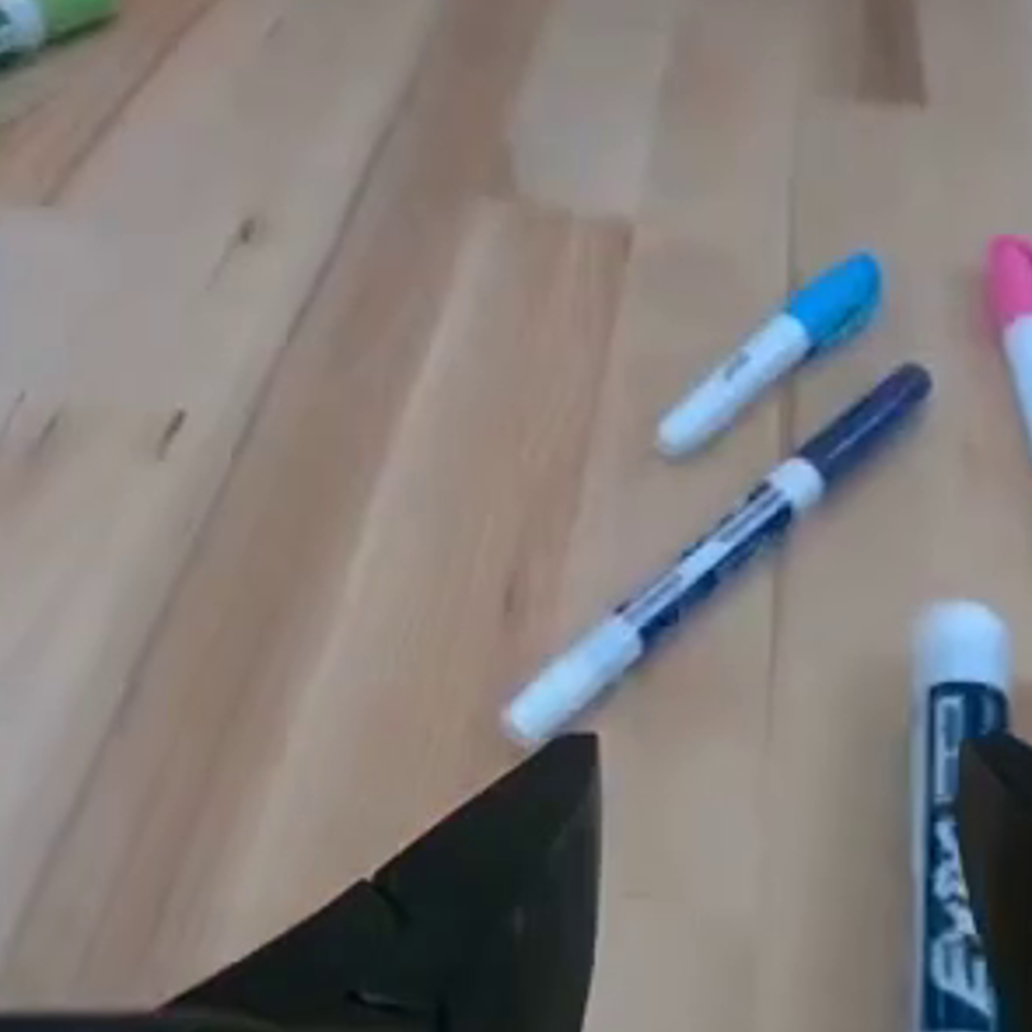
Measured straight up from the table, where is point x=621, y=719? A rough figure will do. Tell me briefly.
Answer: Measured up from the table, point x=621, y=719 is at 0 cm.
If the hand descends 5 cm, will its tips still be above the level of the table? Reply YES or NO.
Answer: YES
